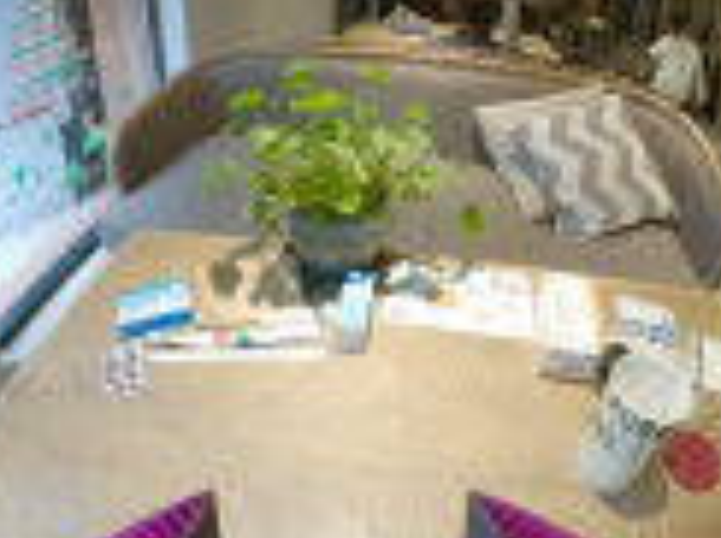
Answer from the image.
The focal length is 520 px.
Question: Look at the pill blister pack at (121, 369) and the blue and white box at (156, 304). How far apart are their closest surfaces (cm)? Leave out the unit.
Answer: 1.5

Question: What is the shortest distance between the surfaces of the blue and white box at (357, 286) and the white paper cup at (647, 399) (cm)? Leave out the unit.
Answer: 28.5

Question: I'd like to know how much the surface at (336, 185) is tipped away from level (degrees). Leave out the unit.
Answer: 72

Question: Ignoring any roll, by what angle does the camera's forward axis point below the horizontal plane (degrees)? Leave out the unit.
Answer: 36

